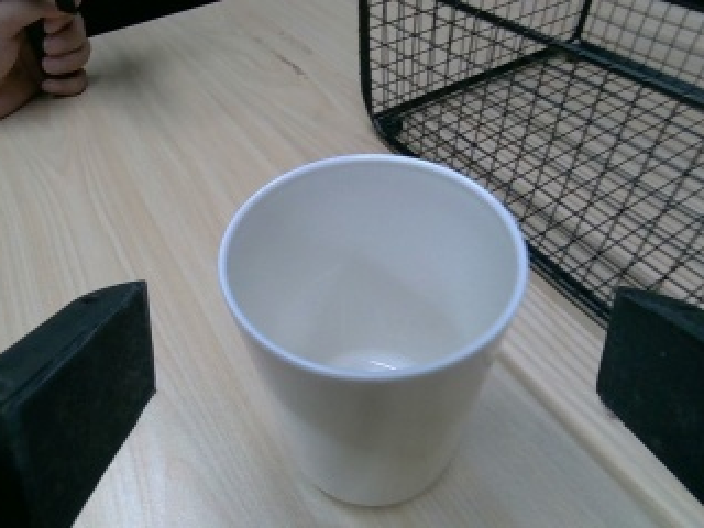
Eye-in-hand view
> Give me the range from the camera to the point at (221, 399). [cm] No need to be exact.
20 cm.
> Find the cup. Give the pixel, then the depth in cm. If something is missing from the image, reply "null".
(372, 320), 18 cm
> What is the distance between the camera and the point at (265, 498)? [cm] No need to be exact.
17 cm.
